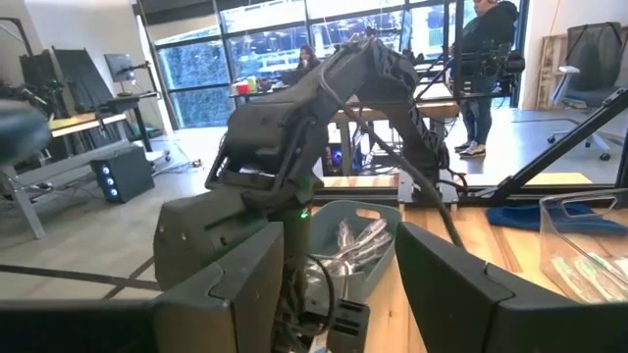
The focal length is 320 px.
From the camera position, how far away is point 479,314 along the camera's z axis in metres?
0.06

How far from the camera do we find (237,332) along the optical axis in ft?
0.19

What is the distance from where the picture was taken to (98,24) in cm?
397.7

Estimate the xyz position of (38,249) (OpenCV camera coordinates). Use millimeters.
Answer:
(-2299, 582, 2604)

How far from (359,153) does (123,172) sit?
254.3 cm

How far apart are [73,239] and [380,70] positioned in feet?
10.64

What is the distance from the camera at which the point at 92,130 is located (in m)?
3.47

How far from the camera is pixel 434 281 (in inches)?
3.10

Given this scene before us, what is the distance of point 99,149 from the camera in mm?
3508

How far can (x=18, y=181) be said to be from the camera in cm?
278.8

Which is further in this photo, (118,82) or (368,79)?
(118,82)

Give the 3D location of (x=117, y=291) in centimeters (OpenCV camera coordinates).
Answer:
(-124.0, 70.1, 196.3)

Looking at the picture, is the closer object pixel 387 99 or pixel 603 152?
pixel 387 99

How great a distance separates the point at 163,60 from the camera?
16.268ft

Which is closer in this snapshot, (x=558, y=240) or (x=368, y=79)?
(x=368, y=79)

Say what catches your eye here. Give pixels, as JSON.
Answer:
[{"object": "standing person", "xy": [488, 27]}]

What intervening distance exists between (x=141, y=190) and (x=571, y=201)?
12.683 feet

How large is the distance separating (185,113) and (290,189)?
5.48 meters
